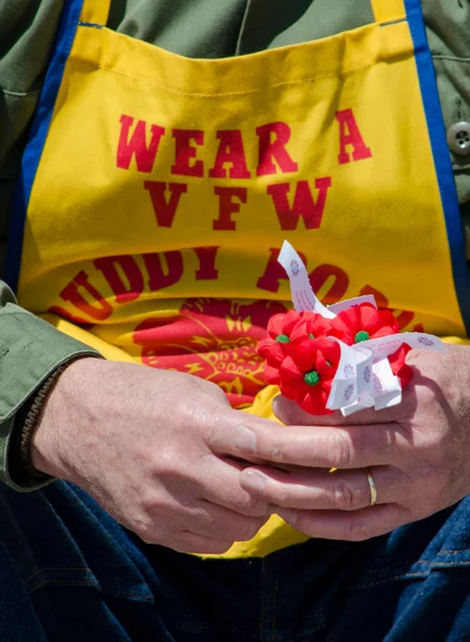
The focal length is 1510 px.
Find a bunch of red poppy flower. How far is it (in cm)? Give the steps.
Location: (320, 353)
Edges: (266, 367), (397, 329)
Size in pixels = sqrt((397 - 266)^2 + (367 - 329)^2) = 136 px
Physical size: about 7.4 cm
Depth = focal length * physical size / size in pixels = 1510 * 7.4 / 136 = 82.2 cm
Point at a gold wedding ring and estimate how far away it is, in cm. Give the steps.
Location: (372, 487)
Edges: (368, 469), (374, 505)
Size in pixels = sqrt((374 - 368)^2 + (505 - 469)^2) = 36 px
Physical size: about 2.1 cm
Depth = focal length * physical size / size in pixels = 1510 * 2.1 / 36 = 88.1 cm
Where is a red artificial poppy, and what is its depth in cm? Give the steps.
Location: (311, 375)
Edges: (300, 406), (322, 337)
Size in pixels = sqrt((322 - 300)^2 + (406 - 337)^2) = 72 px
Physical size: about 3.8 cm
Depth = focal length * physical size / size in pixels = 1510 * 3.8 / 72 = 79.7 cm
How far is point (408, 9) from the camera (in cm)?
93.2
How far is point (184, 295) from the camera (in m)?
0.99
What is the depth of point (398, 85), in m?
0.94
